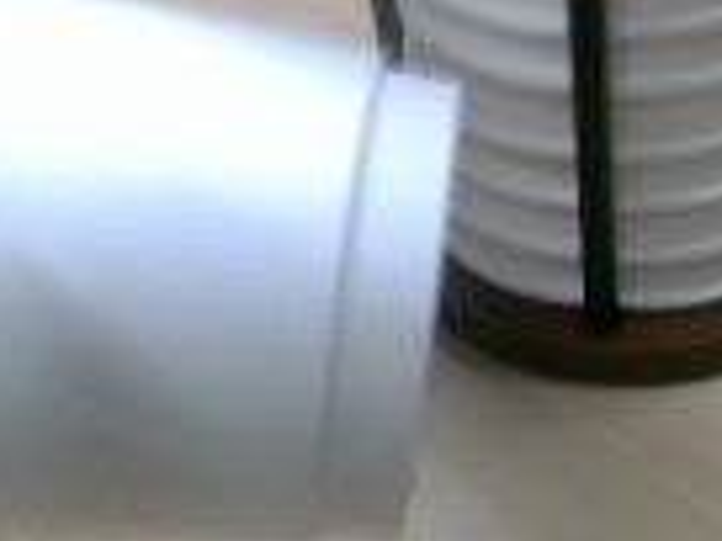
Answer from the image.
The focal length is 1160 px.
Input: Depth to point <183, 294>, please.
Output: About 12.6 cm.
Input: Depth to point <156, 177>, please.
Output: About 12.5 cm.
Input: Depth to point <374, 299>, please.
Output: About 13.0 cm.
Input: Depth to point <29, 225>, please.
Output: About 12.4 cm.
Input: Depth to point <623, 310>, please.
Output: About 24.7 cm.
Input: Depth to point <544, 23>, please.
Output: About 20.3 cm.
